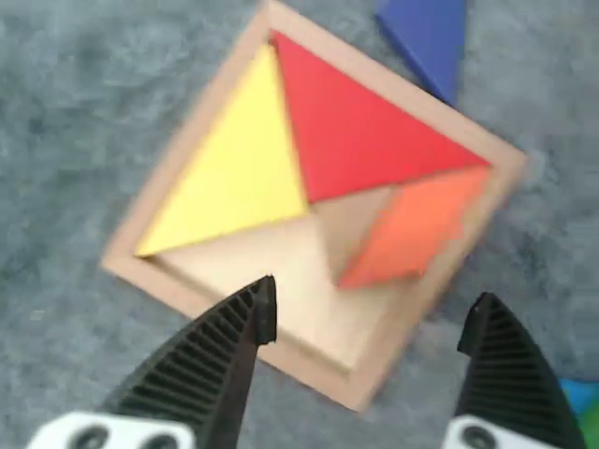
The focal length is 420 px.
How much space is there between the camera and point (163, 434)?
73 millimetres

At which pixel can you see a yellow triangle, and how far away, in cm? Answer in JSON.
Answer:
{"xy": [229, 168], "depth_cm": 16.5}

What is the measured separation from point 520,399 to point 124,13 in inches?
7.31

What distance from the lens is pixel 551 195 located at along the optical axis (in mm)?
170

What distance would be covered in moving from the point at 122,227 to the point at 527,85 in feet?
0.563

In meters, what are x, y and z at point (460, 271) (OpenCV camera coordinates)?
(0.062, 0.019, 0.173)

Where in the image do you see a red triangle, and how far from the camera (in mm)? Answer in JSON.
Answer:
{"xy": [360, 123], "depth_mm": 161}

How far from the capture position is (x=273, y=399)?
176 millimetres

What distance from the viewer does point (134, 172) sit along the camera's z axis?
172 millimetres

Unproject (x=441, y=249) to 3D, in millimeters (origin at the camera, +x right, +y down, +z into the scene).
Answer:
(51, 9, 164)

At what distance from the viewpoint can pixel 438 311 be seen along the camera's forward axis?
174 mm

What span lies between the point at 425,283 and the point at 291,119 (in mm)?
82

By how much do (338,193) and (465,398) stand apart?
0.093 m

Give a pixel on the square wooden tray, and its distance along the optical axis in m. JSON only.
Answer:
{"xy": [194, 142], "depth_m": 0.167}

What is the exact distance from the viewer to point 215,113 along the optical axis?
167mm

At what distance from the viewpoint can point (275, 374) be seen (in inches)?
6.91

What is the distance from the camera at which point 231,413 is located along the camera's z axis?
90 millimetres
